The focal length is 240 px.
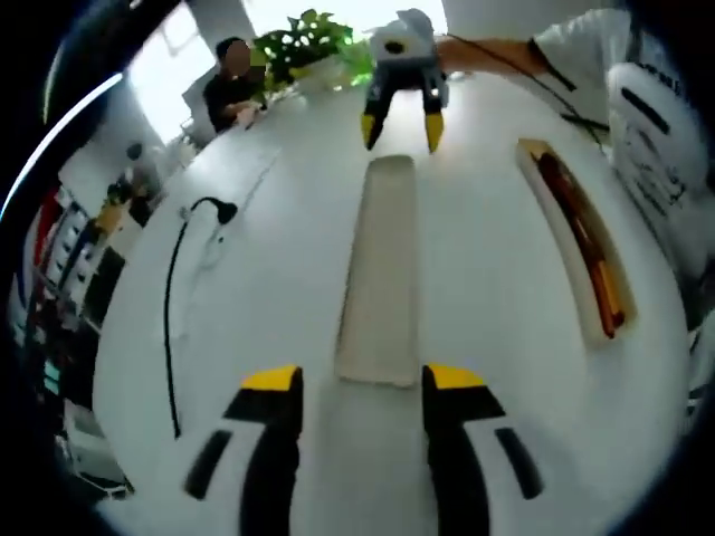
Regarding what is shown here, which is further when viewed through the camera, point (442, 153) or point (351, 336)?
point (442, 153)

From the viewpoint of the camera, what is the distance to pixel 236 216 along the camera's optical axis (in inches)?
11.96

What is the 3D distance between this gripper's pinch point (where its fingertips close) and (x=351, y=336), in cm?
3.7

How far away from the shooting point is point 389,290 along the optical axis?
172mm

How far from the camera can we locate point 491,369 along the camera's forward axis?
0.122 meters

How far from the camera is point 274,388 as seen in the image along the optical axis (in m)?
0.086

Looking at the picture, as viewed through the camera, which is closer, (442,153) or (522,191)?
(522,191)

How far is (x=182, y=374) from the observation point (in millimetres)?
179

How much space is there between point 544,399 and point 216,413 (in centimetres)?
26.0

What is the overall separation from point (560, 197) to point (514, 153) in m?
0.105

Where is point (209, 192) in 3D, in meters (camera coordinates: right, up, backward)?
(-0.339, 0.160, -0.409)

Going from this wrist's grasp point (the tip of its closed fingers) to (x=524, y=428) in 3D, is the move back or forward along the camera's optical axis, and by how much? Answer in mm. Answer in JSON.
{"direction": "back", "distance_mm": 32}

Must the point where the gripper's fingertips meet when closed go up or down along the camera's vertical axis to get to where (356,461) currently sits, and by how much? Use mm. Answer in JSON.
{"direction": "down", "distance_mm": 76}

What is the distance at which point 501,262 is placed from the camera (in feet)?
0.519

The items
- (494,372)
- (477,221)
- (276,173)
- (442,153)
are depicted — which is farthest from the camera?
(276,173)

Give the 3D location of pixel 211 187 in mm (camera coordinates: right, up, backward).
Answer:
(-346, 178, -423)

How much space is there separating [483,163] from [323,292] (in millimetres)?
222

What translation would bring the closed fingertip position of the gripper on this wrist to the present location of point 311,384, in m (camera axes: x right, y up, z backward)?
(-0.036, -0.034, -0.024)

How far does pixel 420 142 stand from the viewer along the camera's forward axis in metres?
0.279

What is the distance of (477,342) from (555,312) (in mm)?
67

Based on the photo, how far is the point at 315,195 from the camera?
0.266 m

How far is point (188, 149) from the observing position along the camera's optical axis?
5.827ft

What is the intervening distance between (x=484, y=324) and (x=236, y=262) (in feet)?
0.840

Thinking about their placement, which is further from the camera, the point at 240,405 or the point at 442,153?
the point at 442,153

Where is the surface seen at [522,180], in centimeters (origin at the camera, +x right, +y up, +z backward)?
(16.9, 9.2, -19.7)

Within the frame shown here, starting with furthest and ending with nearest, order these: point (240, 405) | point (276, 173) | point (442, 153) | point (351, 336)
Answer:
point (276, 173) > point (442, 153) > point (351, 336) > point (240, 405)

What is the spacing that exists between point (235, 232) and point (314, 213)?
0.407 feet
